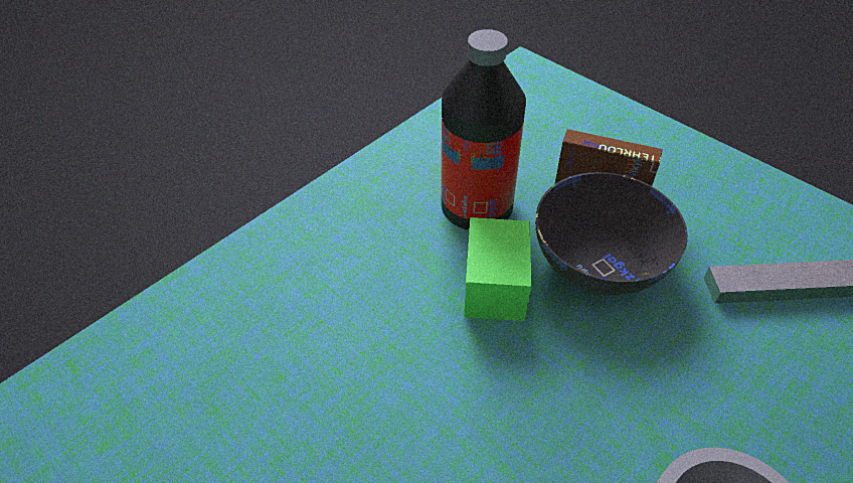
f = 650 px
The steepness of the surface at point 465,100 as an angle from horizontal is 58°.
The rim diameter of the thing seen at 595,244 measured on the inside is 4.7 inches.
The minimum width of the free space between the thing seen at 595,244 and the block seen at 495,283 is 0.2 inches.
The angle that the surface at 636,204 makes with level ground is 66°.
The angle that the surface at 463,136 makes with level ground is 90°.
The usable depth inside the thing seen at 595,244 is 1.9 inches.
